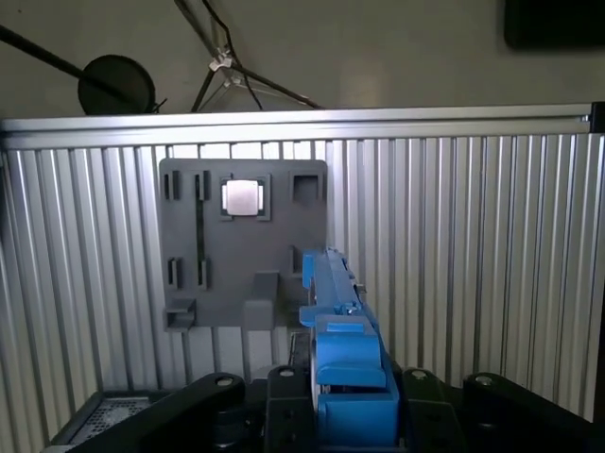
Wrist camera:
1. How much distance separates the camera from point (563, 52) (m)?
1.25 meters.
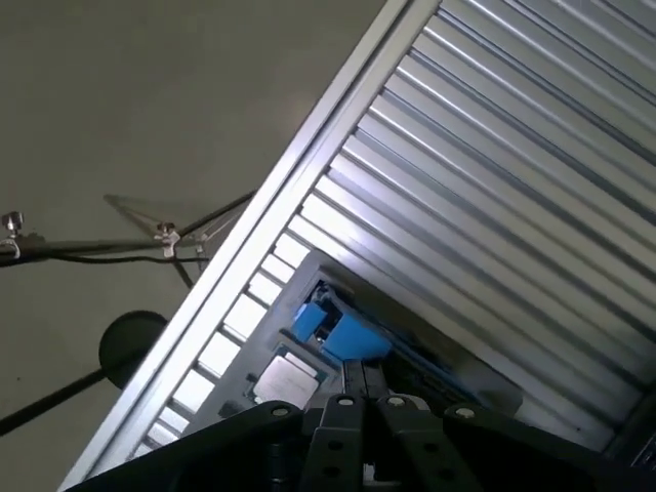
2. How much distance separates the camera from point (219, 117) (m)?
1.12 meters.
